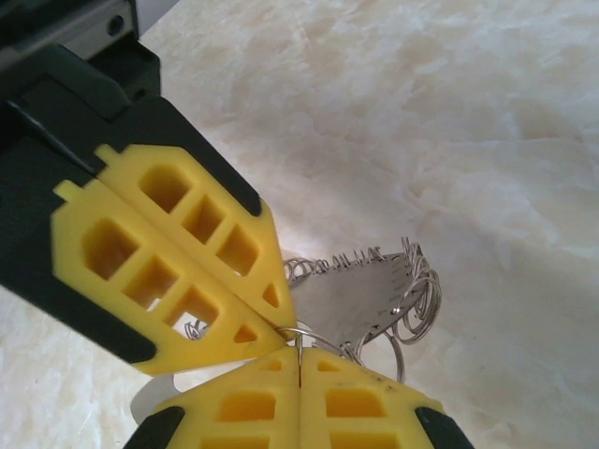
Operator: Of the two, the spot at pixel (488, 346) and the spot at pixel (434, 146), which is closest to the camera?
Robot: The spot at pixel (488, 346)
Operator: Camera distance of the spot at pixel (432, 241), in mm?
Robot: 223 mm
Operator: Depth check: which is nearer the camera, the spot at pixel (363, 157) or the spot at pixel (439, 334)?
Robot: The spot at pixel (439, 334)
